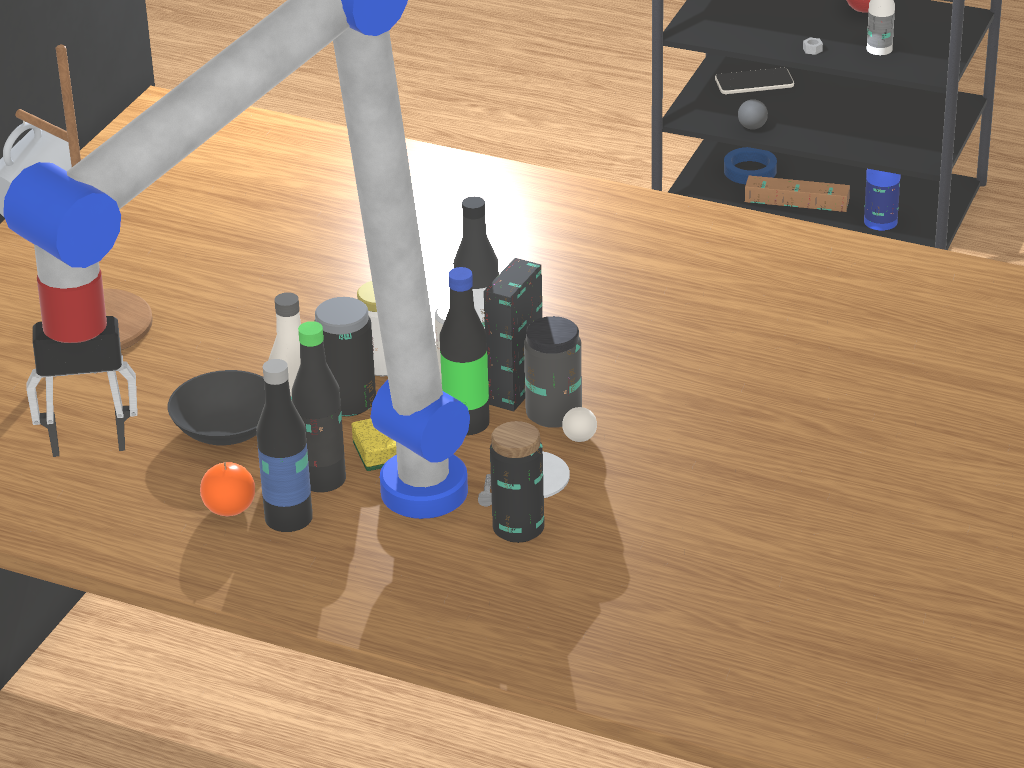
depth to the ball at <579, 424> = 11.8ft
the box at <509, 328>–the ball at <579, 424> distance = 0.5ft
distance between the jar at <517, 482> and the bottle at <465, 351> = 0.8ft
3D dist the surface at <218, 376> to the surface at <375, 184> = 1.9ft
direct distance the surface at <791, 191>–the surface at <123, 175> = 8.9ft
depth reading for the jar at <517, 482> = 11.2ft
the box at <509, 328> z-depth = 11.9ft
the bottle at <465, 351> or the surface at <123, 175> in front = the surface at <123, 175>
